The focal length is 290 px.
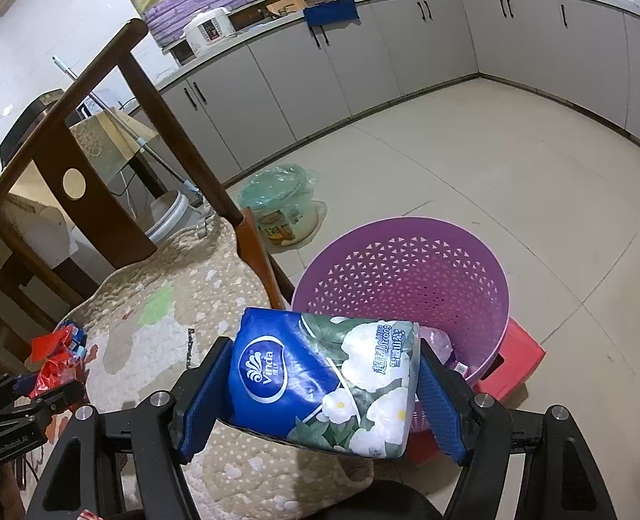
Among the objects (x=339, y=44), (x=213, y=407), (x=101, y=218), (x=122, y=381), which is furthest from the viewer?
(x=339, y=44)

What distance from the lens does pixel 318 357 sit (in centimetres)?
9.4

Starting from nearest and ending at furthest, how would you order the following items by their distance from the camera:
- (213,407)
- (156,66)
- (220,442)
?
1. (213,407)
2. (220,442)
3. (156,66)

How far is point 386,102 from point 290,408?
6.219 ft

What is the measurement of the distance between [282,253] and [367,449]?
98.4 cm

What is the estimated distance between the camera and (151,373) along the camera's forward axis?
0.931 ft

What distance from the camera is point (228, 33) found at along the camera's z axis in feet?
3.82

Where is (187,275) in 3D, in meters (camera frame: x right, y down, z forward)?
(-0.194, 0.023, 0.389)

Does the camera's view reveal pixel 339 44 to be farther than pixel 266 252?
Yes

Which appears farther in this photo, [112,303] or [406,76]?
[406,76]

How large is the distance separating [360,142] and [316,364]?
58.47 inches

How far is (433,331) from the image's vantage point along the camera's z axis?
0.37 metres

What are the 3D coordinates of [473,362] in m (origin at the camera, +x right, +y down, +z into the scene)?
(0.210, 0.139, 0.334)

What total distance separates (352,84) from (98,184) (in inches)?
61.35

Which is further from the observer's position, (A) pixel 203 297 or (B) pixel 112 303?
(B) pixel 112 303

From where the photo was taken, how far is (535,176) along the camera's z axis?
81.8cm

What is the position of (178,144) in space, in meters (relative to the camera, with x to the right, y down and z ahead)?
(-0.192, -0.157, 0.332)

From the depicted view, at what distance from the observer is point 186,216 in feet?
3.15

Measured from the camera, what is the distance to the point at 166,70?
1440 mm

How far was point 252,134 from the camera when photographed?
4.884 ft

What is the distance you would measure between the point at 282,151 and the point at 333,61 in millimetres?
630

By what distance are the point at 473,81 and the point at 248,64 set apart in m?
1.57

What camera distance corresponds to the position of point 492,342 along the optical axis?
0.794 ft
